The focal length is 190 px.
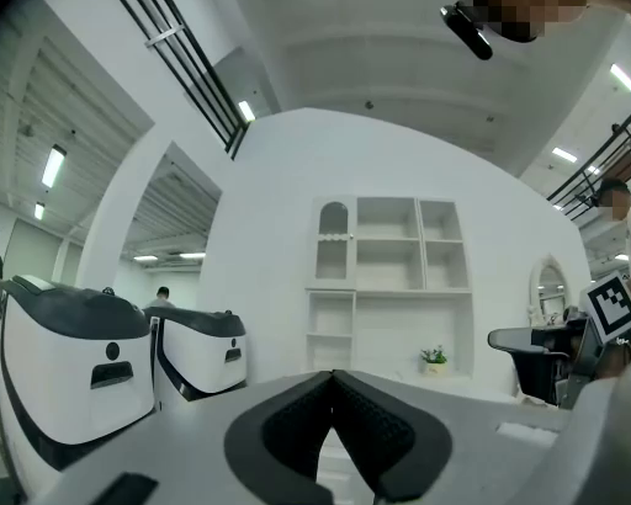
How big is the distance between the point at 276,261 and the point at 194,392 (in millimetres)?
1050

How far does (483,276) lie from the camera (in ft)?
3.376

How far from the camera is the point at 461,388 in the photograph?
67.1 cm

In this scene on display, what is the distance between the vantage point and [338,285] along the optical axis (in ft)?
3.412

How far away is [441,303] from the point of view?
3.518 feet

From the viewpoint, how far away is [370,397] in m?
0.065

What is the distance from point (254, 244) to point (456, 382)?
177.8 cm

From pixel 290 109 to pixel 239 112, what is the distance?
1831mm

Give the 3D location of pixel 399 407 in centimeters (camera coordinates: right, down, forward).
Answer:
(3.3, 6.1, 5.4)

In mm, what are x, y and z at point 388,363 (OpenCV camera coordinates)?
(469, 719, 1013)

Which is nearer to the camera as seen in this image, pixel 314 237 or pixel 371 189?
pixel 314 237

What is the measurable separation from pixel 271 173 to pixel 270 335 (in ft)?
5.254

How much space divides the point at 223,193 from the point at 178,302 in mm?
3887

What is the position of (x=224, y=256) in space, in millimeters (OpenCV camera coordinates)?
(-845, 28, 1668)

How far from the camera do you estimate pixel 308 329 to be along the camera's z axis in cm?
102.8

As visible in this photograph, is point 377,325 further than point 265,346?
No

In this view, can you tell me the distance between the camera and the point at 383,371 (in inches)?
39.42

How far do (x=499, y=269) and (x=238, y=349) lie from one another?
6.270ft

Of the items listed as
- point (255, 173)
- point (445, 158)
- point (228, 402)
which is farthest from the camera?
point (255, 173)

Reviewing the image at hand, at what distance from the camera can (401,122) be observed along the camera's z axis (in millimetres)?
3980

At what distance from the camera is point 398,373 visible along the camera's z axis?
3.068 feet

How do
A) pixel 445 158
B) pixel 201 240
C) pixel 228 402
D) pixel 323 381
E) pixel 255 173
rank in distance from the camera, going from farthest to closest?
pixel 201 240 > pixel 255 173 > pixel 445 158 > pixel 323 381 > pixel 228 402

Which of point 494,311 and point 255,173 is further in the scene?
point 255,173
